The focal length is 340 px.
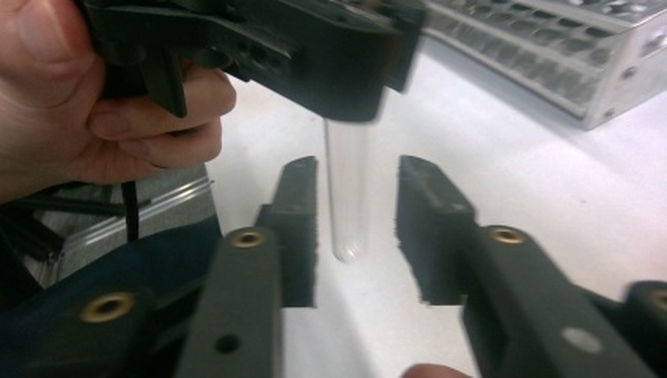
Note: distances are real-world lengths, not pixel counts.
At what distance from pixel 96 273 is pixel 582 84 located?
1.341 ft

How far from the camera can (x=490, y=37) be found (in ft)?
0.937

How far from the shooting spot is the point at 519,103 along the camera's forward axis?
0.892 ft

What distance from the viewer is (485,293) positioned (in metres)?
0.064

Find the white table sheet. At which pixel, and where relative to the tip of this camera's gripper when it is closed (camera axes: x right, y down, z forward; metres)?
(551, 196), offset (0.126, -0.002, 0.098)

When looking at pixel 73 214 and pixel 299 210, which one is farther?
pixel 73 214

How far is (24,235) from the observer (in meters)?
1.108

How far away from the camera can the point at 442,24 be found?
33.3 centimetres

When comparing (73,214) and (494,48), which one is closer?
(494,48)

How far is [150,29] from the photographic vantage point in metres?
0.086

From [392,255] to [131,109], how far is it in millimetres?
155

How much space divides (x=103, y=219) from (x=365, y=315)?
1397 mm

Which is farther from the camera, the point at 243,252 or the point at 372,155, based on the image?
the point at 372,155

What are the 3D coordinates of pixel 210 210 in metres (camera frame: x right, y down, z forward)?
(-0.425, 0.074, 1.181)

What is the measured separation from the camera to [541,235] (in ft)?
0.638

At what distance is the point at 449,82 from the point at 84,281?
0.366 meters

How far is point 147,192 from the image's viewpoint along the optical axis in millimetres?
1299

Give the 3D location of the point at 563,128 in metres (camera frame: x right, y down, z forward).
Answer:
(0.167, -0.044, 0.245)
